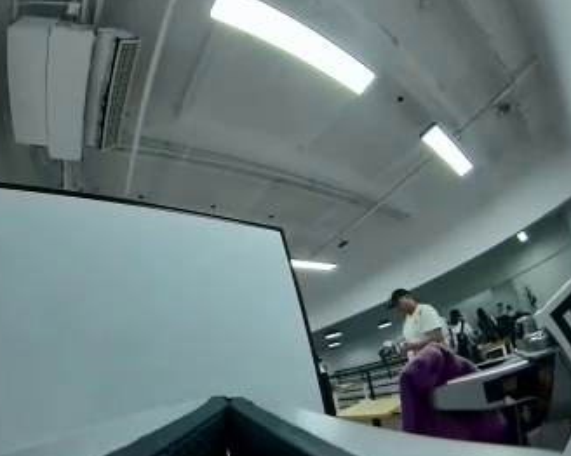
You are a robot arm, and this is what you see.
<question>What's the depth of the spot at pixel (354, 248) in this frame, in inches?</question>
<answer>Roughly 218.4 in.</answer>
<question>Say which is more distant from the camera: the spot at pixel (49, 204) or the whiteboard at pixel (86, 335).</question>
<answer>The spot at pixel (49, 204).</answer>
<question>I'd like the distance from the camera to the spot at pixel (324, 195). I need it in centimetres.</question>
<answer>Roughly 379.5 cm.</answer>
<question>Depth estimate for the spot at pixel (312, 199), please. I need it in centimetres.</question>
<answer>Roughly 396.3 cm.</answer>
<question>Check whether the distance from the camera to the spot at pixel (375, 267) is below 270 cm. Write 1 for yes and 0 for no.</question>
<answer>0</answer>
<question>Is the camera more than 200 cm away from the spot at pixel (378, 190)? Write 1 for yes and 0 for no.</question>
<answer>1</answer>
